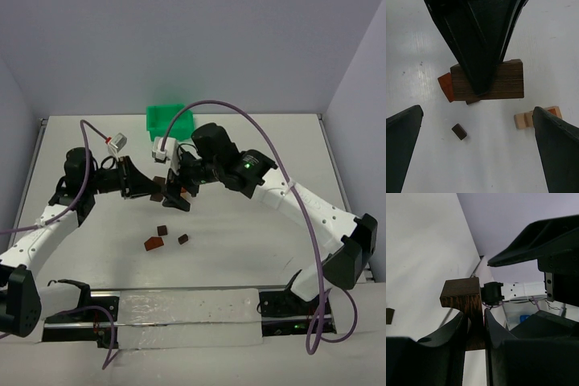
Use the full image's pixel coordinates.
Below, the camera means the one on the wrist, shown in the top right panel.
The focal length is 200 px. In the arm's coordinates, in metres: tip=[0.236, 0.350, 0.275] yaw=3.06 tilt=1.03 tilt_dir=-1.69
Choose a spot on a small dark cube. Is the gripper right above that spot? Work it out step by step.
Small dark cube: pixel (460, 131)
Going straight down, the gripper lands at: (474, 114)
Gap right in the picture: about -0.026 m
Gap up in the picture: about -0.033 m
Picture right, in the arm's axes = (cos(yaw), sin(yaw)) = (cos(3.06), sin(3.06)) = (-0.997, 0.082)
Picture up, in the arm's axes = (-sin(yaw), cos(yaw)) = (-0.082, -0.997)
Move = gap right * picture right + gap up * picture up = -0.026 * (-0.997, 0.082) + (-0.033) * (-0.082, -0.997) = (0.029, 0.031) m
Goal = tip + move = (0.236, 0.350) + (0.029, 0.031) = (0.265, 0.381) m
Distance to move = sqrt(0.029^2 + 0.031^2) = 0.042 m
Lined up (within 0.02 m)? 0.042 >= 0.02, so no
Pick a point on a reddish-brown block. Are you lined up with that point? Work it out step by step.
Reddish-brown block: pixel (445, 88)
Going straight down, the gripper lands at: (474, 114)
Gap right in the picture: about -0.057 m
Gap up in the picture: about 0.050 m
Picture right, in the arm's axes = (cos(yaw), sin(yaw)) = (cos(3.06), sin(3.06)) = (-0.997, 0.082)
Picture up, in the arm's axes = (-sin(yaw), cos(yaw)) = (-0.082, -0.997)
Move = gap right * picture right + gap up * picture up = -0.057 * (-0.997, 0.082) + 0.050 * (-0.082, -0.997) = (0.053, -0.055) m
Goal = tip + move = (0.236, 0.350) + (0.053, -0.055) = (0.289, 0.295) m
Distance to move = sqrt(0.053^2 + (-0.055)^2) = 0.076 m
Lined up (within 0.02 m)? 0.076 >= 0.02, so no
